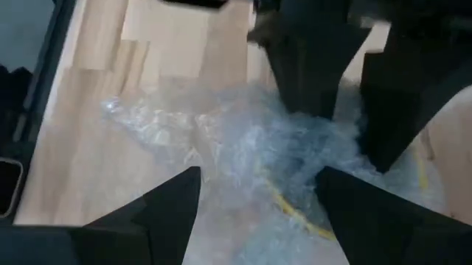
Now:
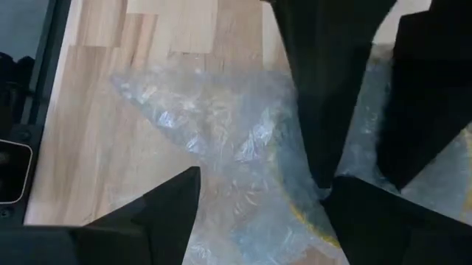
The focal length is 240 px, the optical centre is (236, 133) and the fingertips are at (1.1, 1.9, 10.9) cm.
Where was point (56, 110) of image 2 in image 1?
[48, 129]
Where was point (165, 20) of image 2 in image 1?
[158, 47]
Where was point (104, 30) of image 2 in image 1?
[99, 53]
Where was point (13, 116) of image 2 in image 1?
[6, 134]
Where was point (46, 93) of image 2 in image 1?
[40, 112]
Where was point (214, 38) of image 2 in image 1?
[202, 64]
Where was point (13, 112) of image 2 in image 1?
[6, 130]
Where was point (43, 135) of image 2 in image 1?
[33, 154]
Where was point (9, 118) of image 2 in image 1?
[3, 136]
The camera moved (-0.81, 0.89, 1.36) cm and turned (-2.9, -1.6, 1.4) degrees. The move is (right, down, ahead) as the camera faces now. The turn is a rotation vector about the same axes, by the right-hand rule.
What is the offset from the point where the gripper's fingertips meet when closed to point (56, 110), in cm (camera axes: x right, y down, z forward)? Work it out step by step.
Match in image 1: (48, 129)
Lens distortion: small, but there's too little parallax to triangulate reliably
Estimated depth ≈ 19.6 cm
Right of the camera ≈ -14.9 cm
Down from the camera ≈ -2.0 cm
From the fingertips = (right, down, depth) - fingertips = (-14.9, -2.0, 19.6) - (1.1, 1.9, 10.9) = (-16.0, -3.9, 8.7) cm
Between the fingers? no
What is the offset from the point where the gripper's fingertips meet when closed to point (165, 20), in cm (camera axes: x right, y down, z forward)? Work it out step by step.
Match in image 1: (158, 47)
Lens distortion: small
Corrected for the turn = (158, 47) rotated by (2.9, 1.6, -1.4) degrees = (162, 36)
Shift in y = 36 - 20 = 16 px
Pixels from centre = 36 - 133 = -97 px
Depth = (focal length × move down - pixels from centre × move ahead) / shift = (240 × 0.89 - (-97) × 1.36) / 16 = (213.6 - (-131.92)) / 16 = 345.52 / 16 = 21.6 cm
Right of the camera = (x - centre x) × depth / focal length = (165 - 236) × 21.6 / 240 = -6.4 cm
Down from the camera = (y - centre y) × depth / focal length = (20 - 133) × 21.6 / 240 = -10.2 cm
From the fingertips = (right, down, depth) - fingertips = (-6.4, -10.2, 21.6) - (1.1, 1.9, 10.9) = (-7.5, -12.1, 10.7) cm
Between the fingers? no
